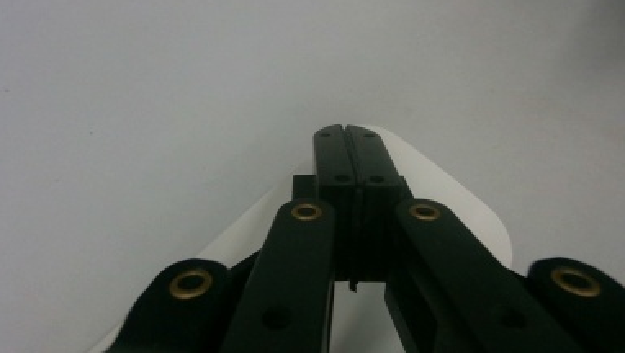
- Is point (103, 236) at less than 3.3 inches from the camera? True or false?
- false
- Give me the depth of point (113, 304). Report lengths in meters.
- approximately 0.125 meters
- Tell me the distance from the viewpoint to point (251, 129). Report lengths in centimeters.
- approximately 15.6 centimeters
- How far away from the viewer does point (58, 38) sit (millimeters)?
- approximately 180 millimeters
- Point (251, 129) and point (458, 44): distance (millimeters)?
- approximately 113 millimeters
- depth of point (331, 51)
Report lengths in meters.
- approximately 0.175 meters
